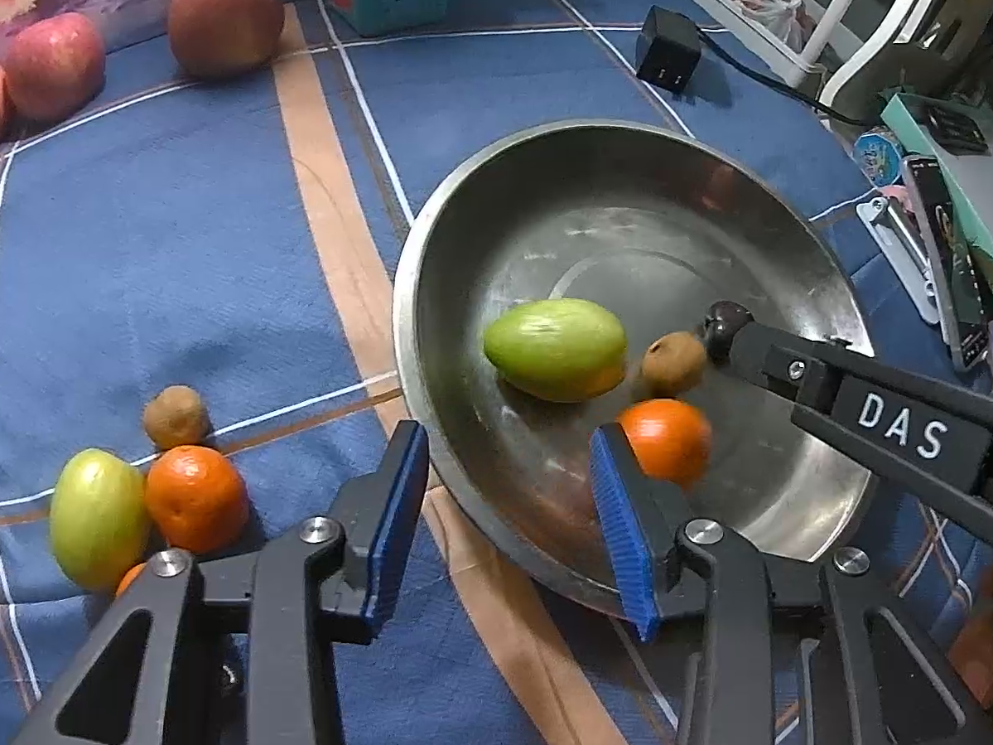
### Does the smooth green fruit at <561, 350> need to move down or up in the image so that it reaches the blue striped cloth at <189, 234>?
up

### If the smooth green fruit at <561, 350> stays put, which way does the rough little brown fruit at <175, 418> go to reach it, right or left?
right

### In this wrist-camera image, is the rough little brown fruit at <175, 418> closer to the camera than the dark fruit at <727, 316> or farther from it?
closer

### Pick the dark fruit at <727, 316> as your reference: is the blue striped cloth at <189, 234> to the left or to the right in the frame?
left

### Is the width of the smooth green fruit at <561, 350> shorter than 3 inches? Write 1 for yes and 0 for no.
1

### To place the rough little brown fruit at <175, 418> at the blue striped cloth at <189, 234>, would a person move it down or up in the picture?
up

